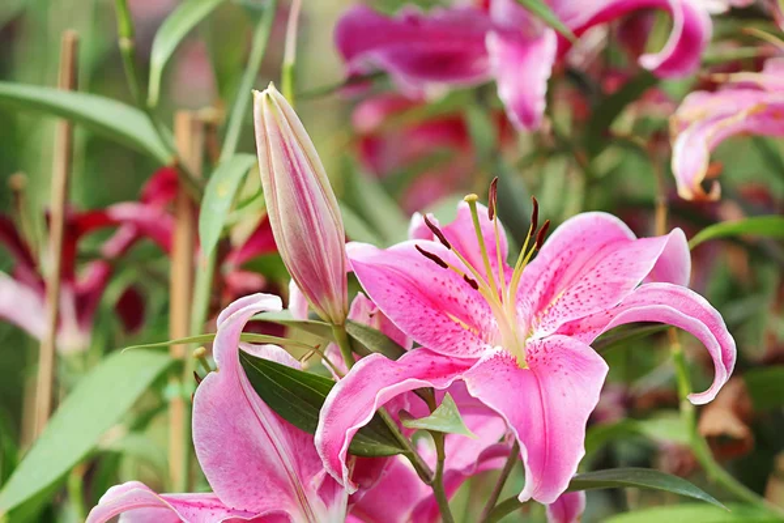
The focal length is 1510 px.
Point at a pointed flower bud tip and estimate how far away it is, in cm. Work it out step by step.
Position in the image: (301, 207)
Edge pixels: (269, 84), (335, 322)
Apparent size = √((335 - 269)² + (322 - 84)²) = 247 px
Physical size ≈ 10.0 cm
Depth = focal length × physical size / apparent size = 1510 × 10.0 / 247 = 61.1 cm
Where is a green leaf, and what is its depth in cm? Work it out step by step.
Position in the image: (213, 336)
Edge pixels: (123, 349), (309, 345)
Apparent size = √((309 - 123)² + (349 - 345)²) = 186 px
Physical size ≈ 7.6 cm
Depth = focal length × physical size / apparent size = 1510 × 7.6 / 186 = 61.7 cm
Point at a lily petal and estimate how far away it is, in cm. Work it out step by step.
Position in the image: (251, 430)
Edge pixels: (220, 315), (275, 509)
Apparent size = √((275 - 220)² + (509 - 315)²) = 202 px
Physical size ≈ 8.0 cm
Depth = focal length × physical size / apparent size = 1510 × 8.0 / 202 = 59.8 cm
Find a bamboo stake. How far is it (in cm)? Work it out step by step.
Position in the image: (58, 238)
Edge pixels: (38, 434), (69, 30)
Apparent size = √((69 - 38)² + (434 - 30)²) = 405 px
Physical size ≈ 23.4 cm
Depth = focal length × physical size / apparent size = 1510 × 23.4 / 405 = 87.2 cm
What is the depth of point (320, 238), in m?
0.61
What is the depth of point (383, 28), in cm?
94.3
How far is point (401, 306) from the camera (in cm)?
63.6
